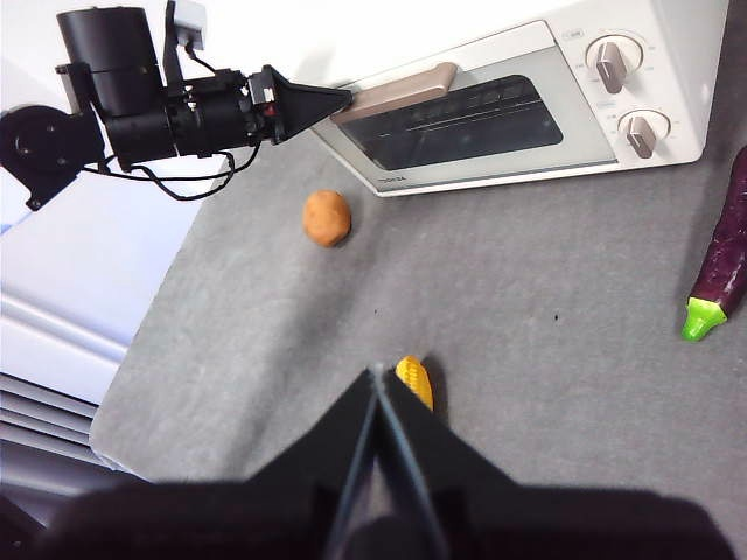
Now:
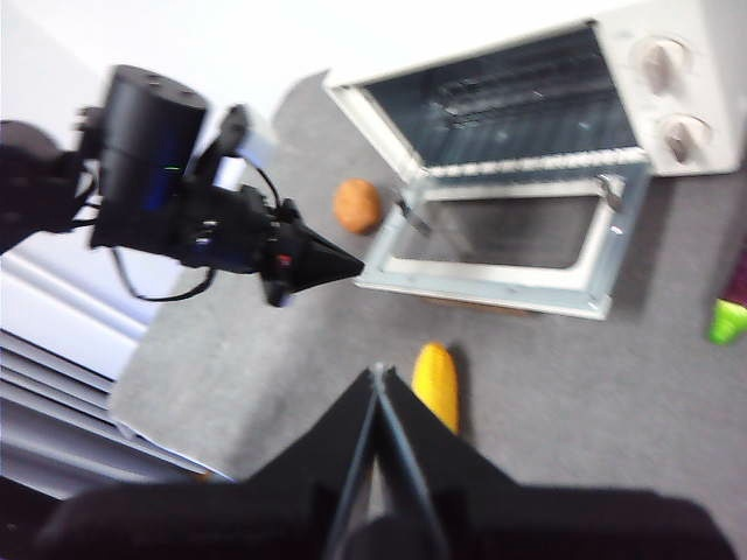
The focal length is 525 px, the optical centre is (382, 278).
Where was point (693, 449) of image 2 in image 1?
[672, 452]
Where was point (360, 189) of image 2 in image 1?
[327, 200]
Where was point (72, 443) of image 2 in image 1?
[63, 475]
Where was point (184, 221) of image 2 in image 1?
moved
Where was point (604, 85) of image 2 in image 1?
hidden
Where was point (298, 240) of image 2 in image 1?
moved
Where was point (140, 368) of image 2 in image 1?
[119, 397]
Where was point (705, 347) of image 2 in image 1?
[677, 344]
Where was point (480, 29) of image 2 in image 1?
[426, 34]
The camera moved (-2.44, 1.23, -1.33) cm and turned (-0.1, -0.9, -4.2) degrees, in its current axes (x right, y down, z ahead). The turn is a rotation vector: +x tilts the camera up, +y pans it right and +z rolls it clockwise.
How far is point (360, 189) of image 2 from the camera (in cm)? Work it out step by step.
Match in image 1: (327, 200)
Lens distortion: small
Corrected for the turn = (327, 200) rotated by (0.1, 0.9, 4.2) degrees = (341, 196)
Disparity in x = 341 - 360 = -19 px
Pixels from centre = 341 - 382 = -41 px
Depth = (focal length * move right - pixels from centre * move ahead) / disparity = (525 * (-2.44) - (-41) * (-1.33)) / (-19) = (-1281 - 54.53) / (-19) = -1335.53 / (-19) = 70.3 cm
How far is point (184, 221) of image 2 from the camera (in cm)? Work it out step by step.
Match in image 1: it moved, so can't triangulate
Depth by eye ≈ 40.1 cm
